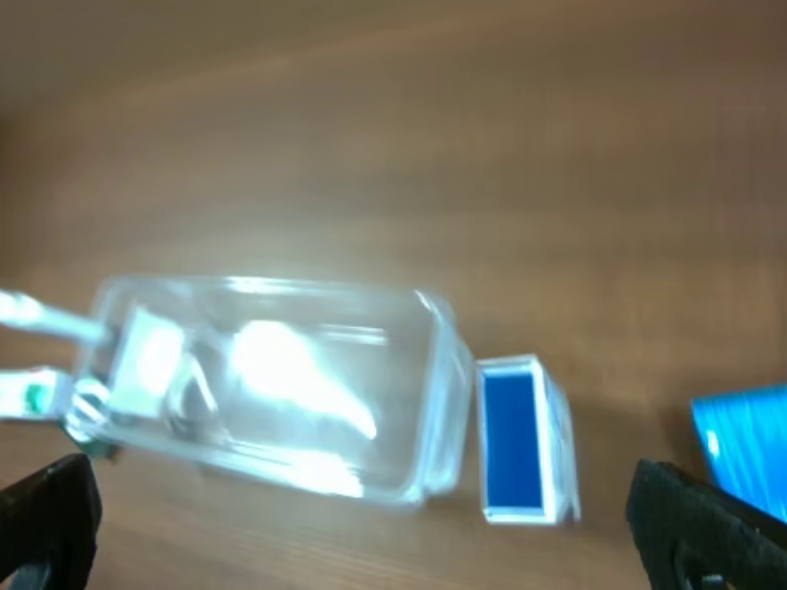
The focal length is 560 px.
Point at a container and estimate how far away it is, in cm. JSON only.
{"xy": [289, 382], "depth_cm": 48.9}
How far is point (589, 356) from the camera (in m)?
0.393
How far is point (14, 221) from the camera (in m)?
0.773
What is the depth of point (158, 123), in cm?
71.2
